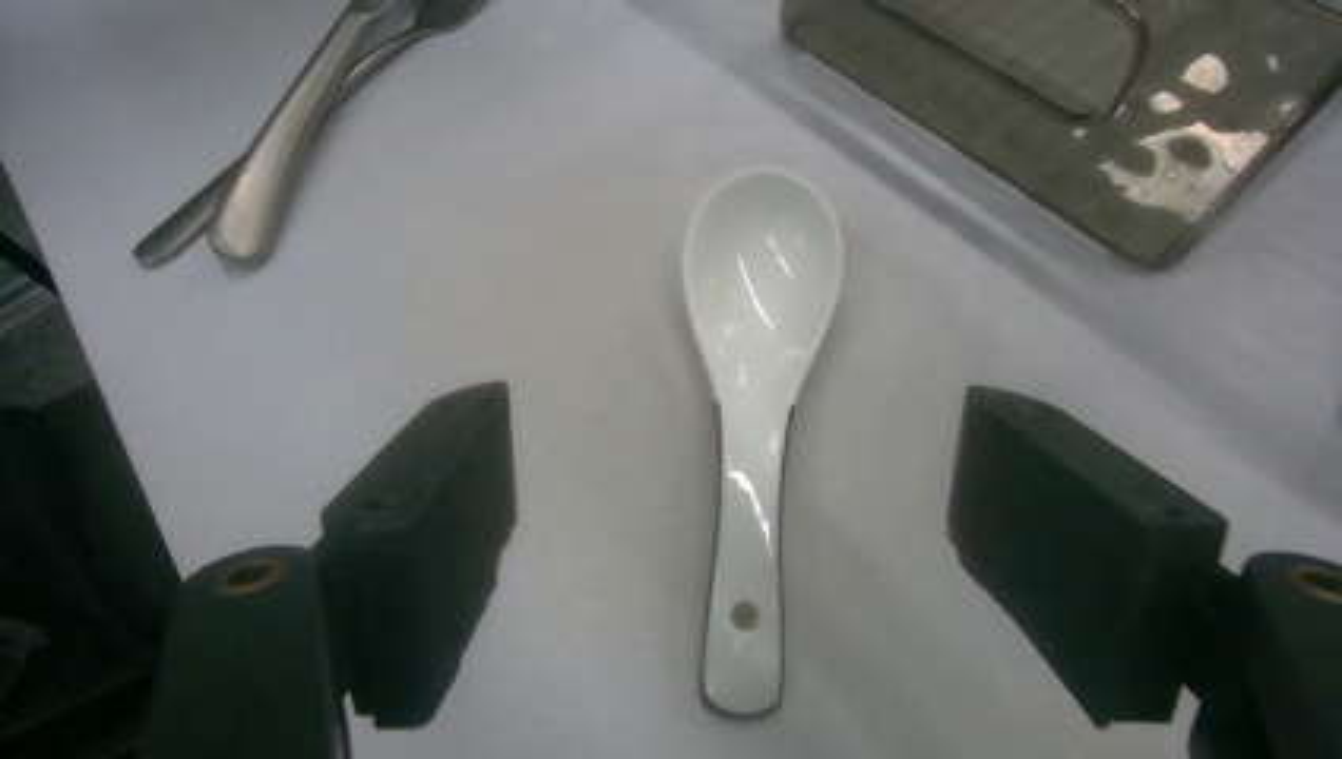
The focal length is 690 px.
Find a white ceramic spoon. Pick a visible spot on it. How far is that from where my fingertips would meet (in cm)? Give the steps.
Where the fingertips would meet: pixel (724, 420), depth ≈ 11.2 cm
White ceramic spoon: pixel (761, 393), depth ≈ 16.9 cm
Forward = object depth − fingertip depth = 16.9 − 11.2 = 5.7 cm
Right of the fingertips ≈ 1.4 cm
Down from the fingertips ≈ -0.3 cm
Straight-line distance = √(forward² + right² + down²) = √(5.7² + 1.4² + (-0.3)²) = 5.9 cm
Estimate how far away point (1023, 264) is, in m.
0.194
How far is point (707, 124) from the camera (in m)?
0.230
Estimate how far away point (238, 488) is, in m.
0.183
